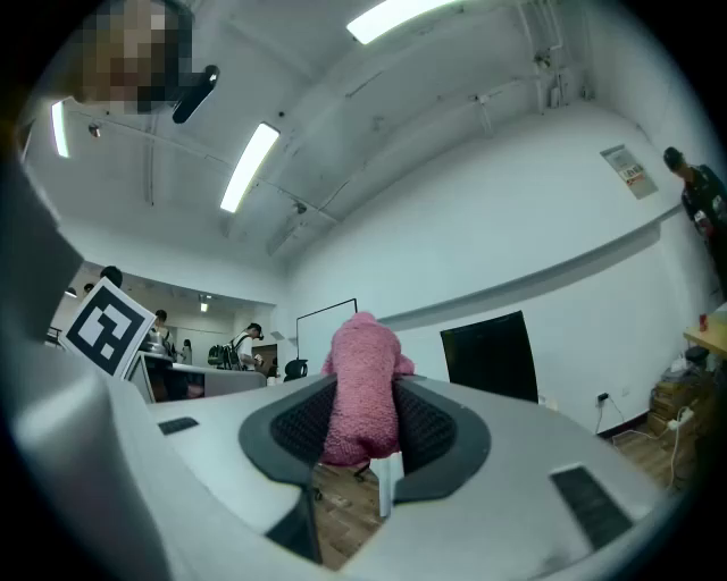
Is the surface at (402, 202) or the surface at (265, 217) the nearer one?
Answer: surface at (402, 202)
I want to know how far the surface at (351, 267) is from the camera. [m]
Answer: 2.05
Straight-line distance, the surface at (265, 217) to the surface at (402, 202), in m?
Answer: 2.09
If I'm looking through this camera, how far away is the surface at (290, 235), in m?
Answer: 2.57
